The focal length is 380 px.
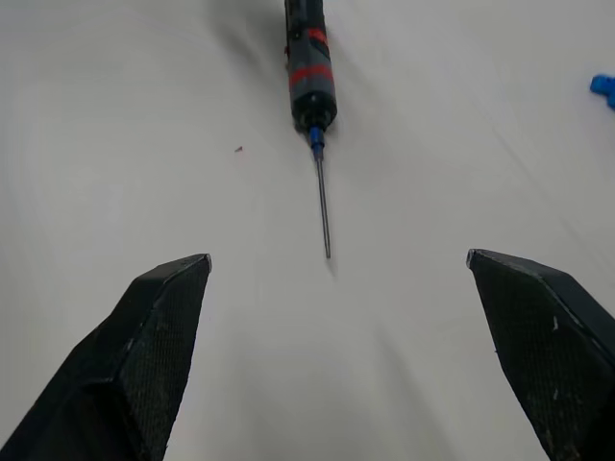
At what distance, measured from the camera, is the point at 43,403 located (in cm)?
5.4

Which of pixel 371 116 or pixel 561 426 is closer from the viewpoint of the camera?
pixel 561 426

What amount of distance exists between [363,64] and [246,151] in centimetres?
15.9

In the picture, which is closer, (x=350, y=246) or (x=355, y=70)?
(x=350, y=246)

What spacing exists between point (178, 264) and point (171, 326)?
19 millimetres

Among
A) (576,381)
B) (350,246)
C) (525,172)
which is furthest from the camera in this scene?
(525,172)

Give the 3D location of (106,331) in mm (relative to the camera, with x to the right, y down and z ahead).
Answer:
(-33, 17, 63)

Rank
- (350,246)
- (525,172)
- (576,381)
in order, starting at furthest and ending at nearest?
(525,172), (350,246), (576,381)

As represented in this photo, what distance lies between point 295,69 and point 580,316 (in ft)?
0.877

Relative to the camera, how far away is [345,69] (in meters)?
0.350

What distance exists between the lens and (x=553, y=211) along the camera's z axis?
0.331 metres

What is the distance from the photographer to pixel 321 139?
0.285 m

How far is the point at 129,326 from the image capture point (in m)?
0.064

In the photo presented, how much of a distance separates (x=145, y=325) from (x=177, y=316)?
0.045 feet

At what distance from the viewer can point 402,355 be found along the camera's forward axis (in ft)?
0.750

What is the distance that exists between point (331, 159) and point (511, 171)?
0.574 feet

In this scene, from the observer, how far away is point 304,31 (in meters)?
0.298

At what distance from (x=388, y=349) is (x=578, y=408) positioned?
17.3cm

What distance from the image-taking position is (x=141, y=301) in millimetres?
69

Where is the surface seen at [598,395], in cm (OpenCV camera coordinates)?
(4.6, 2.6, 5.8)

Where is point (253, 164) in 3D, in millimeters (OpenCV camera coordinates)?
(-36, -48, 279)

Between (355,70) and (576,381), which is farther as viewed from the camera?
(355,70)

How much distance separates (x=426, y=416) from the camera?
0.212 metres
